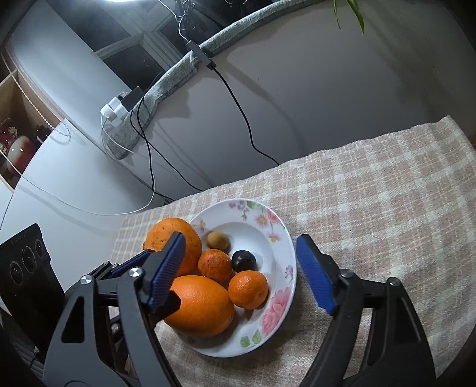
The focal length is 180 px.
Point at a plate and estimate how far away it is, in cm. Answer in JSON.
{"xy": [252, 226], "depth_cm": 19.7}
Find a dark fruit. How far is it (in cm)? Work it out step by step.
Pixel: (243, 261)
Edge pixels: (231, 262), (255, 259)
Span in pixels = √((255 - 231)² + (262 - 259)²) = 24 px
Physical span ≈ 2.4 cm
Depth = focal length × physical span / span in pixels = 180 × 2.4 / 24 = 18.0 cm
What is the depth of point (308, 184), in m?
0.21
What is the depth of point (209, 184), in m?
0.57
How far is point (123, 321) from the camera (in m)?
0.04
